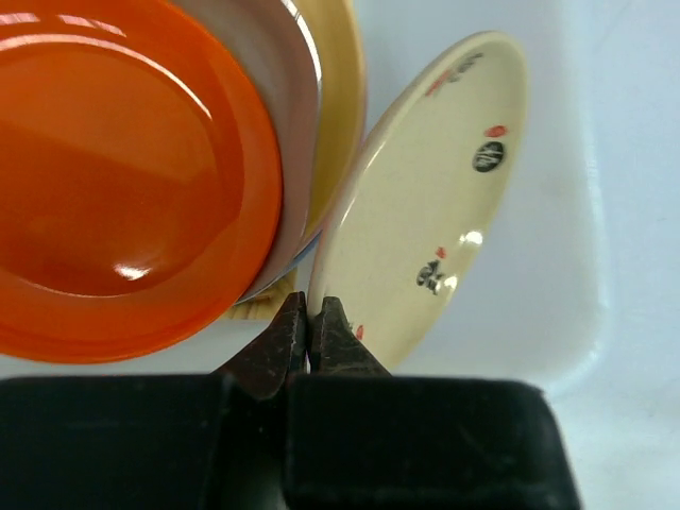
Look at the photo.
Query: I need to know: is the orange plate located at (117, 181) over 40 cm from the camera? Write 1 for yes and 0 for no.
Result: 0
